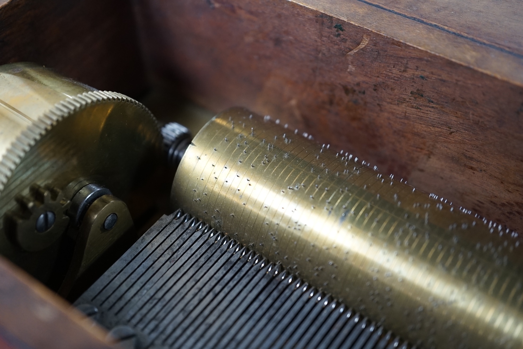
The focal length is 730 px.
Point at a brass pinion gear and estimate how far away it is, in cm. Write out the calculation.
Location: (38, 218)
Edge pixels: (17, 245), (59, 190)
Size in pixels = sqrt((59 - 17)^2 + (245 - 190)^2) = 69 px
True size: about 1.4 cm
Depth = focal length * true size / size in pixels = 730 * 1.4 / 69 = 14.8 cm
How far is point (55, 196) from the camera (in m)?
0.150
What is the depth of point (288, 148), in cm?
16.4
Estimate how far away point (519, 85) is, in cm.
15.0
